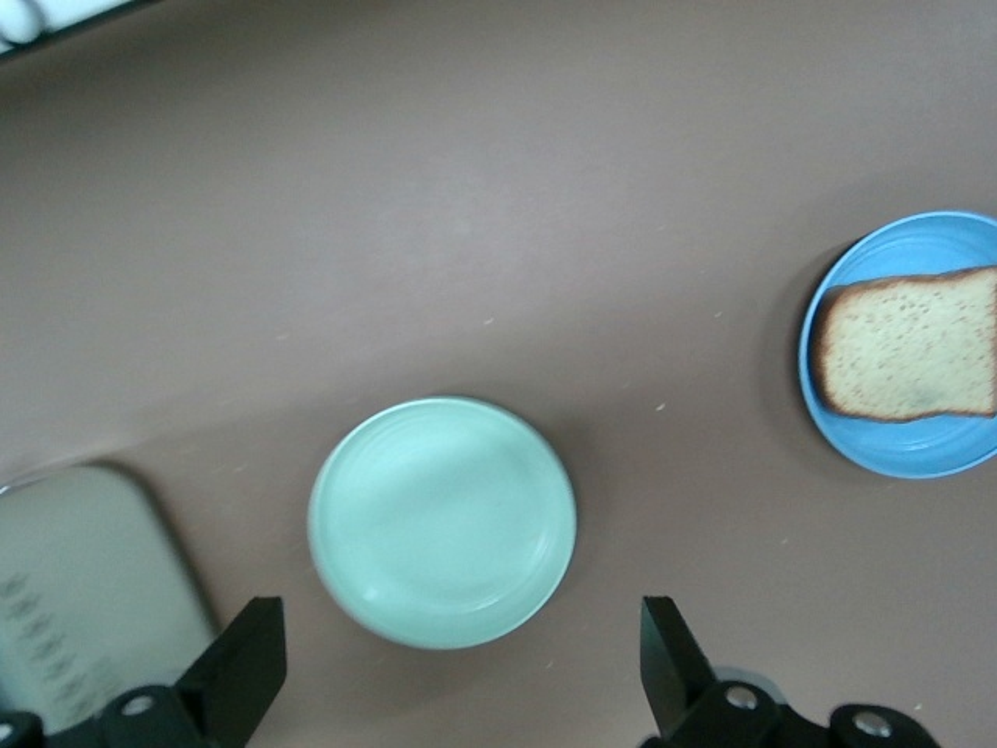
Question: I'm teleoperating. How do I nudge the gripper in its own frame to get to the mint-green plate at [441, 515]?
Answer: 3.9 cm left, then 7.0 cm down, then 30.5 cm forward

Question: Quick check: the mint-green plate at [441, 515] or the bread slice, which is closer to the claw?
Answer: the mint-green plate

